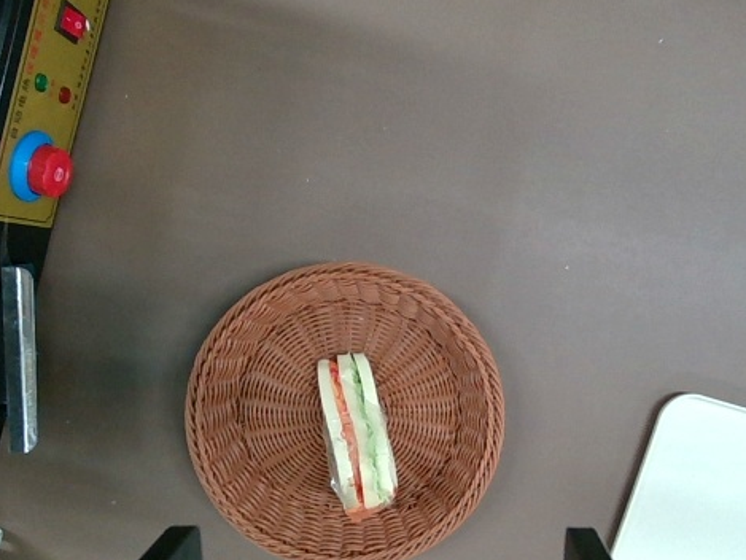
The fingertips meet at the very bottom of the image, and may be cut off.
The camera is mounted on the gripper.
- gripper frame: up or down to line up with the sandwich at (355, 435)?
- The gripper should go down.
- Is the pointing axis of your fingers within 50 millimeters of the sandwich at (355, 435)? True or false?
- false
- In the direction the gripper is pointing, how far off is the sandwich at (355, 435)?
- Around 36 centimeters forward.
